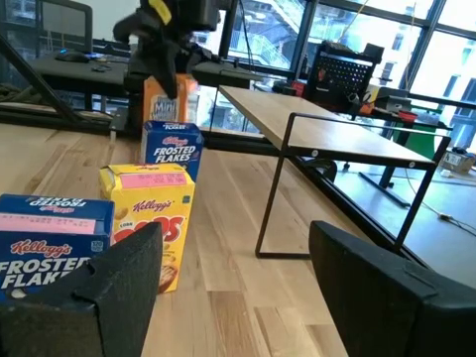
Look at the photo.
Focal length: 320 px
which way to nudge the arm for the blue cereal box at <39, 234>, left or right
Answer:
left
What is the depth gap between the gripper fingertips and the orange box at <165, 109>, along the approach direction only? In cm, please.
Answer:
41.0 cm
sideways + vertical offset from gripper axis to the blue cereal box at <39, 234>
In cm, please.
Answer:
10.6 cm left; 3.6 cm down
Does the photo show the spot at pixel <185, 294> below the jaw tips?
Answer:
yes
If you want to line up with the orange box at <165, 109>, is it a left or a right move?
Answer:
left
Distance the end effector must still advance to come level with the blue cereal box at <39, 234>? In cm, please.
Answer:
6.0 cm
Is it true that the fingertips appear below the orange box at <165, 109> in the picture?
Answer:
yes
